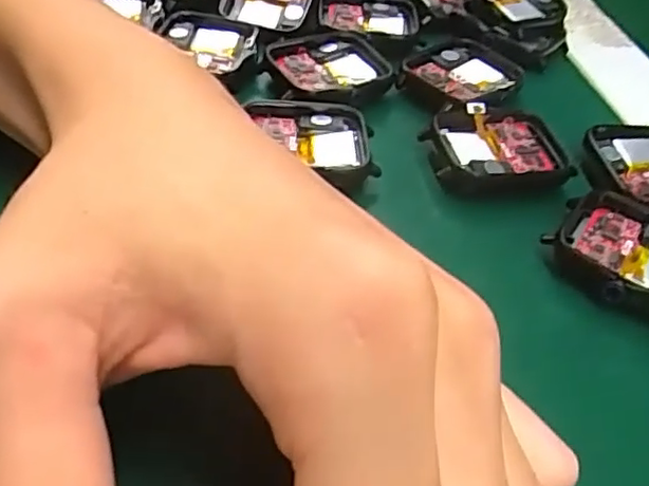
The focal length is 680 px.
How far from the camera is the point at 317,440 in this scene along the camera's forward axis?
0.284ft

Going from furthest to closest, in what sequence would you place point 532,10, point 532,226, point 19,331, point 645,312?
point 532,10, point 532,226, point 645,312, point 19,331

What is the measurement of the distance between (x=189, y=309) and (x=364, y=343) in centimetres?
2.9

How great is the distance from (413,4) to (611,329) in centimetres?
17.2

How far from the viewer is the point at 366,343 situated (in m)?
0.09

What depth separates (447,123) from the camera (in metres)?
0.24

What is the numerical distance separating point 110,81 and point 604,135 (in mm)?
174

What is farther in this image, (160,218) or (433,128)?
(433,128)

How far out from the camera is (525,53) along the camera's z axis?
28.5 cm

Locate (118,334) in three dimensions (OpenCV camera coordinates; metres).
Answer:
(-0.032, 0.014, 0.106)

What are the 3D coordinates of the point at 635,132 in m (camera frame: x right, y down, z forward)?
(0.111, -0.039, 0.242)

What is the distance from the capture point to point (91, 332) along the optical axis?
103 mm

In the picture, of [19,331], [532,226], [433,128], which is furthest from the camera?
[433,128]

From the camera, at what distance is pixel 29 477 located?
90 mm

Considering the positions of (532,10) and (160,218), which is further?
(532,10)

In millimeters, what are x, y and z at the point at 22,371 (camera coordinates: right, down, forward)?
(-43, 18, 95)

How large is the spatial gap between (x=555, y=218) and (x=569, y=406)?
0.06 meters

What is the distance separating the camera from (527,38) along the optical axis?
286 millimetres

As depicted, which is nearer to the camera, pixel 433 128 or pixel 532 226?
pixel 532 226

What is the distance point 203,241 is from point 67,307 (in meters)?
0.02

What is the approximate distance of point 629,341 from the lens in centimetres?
19.3

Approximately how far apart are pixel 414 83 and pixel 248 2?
83mm

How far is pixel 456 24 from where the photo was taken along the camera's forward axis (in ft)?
0.97
